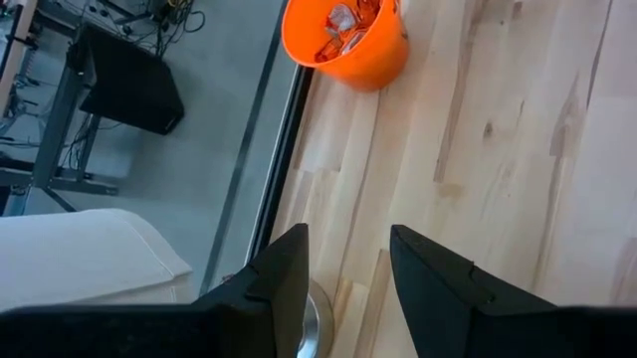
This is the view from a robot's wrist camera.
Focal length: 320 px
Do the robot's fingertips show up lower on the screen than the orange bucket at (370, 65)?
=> yes
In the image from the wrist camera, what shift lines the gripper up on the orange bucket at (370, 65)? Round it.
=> right by 5 centimeters and up by 6 centimeters
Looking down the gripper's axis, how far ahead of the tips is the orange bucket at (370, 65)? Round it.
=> 31 centimeters
